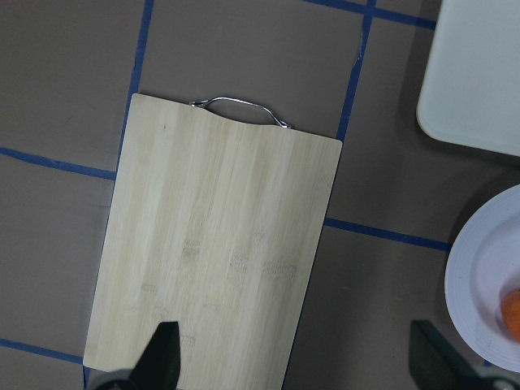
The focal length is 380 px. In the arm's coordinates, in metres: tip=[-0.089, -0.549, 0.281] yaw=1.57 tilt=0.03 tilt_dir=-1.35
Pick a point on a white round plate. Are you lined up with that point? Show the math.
White round plate: at (483, 268)
Where the gripper would land: (279, 220)
Error right in the image ≈ 0.233 m
Error up in the image ≈ -0.059 m
Image right, in the arm's axes = (cos(yaw), sin(yaw)) = (cos(1.57), sin(1.57)) = (0.001, 1.000)
Image up, in the arm's axes = (-sin(yaw), cos(yaw)) = (-1.000, 0.001)
Move = error right × image right + error up × image up = 0.233 × (0.001, 1.000) + (-0.059) × (-1.000, 0.001) = (0.059, 0.233) m
Goal = tip + move = (-0.089, -0.549) + (0.059, 0.233) = (-0.030, -0.316) m
Distance to move = √(0.059² + 0.233²) = 0.240 m
Lined up (within 0.02 m)? 0.240 ≥ 0.02, so no
